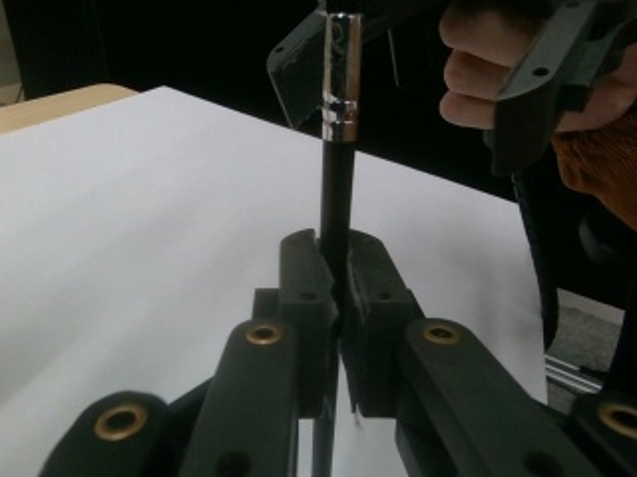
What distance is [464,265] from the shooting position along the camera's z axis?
373mm

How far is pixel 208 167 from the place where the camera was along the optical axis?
0.41 metres

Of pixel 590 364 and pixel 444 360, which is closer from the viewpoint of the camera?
pixel 444 360

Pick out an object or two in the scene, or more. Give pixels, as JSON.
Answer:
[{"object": "bright metal band", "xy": [341, 124]}]

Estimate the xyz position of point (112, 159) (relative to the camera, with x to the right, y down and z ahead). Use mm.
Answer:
(-193, -74, 390)

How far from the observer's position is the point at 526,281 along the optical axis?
373 millimetres

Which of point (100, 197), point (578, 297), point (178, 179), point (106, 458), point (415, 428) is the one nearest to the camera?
point (106, 458)

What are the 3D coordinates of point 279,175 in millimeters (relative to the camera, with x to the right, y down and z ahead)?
(-40, -63, 433)

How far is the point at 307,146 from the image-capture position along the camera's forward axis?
0.51 metres

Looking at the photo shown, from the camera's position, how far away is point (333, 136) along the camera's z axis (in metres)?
0.08

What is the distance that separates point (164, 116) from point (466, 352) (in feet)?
1.65

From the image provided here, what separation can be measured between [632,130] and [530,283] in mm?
163

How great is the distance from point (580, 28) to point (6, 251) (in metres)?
0.32

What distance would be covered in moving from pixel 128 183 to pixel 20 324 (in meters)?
0.17

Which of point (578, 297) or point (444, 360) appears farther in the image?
point (578, 297)

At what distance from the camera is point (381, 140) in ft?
3.37

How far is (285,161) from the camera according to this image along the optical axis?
461 millimetres

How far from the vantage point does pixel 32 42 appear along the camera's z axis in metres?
1.12
